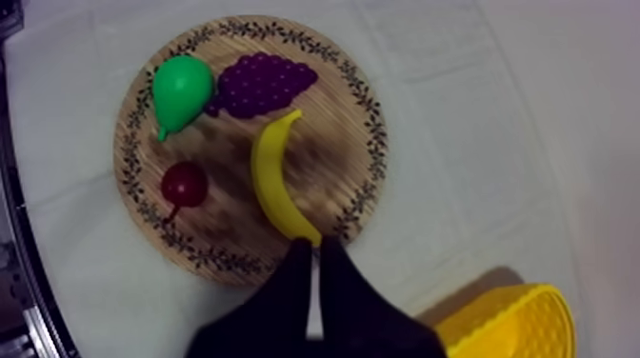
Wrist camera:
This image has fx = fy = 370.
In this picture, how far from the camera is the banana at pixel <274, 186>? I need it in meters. 0.36 meters
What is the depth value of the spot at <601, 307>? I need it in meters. 0.47 meters
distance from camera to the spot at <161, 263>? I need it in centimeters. 36 centimeters
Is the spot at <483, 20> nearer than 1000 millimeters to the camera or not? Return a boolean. True
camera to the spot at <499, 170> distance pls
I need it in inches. 19 inches
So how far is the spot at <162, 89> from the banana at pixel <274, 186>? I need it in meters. 0.15 meters
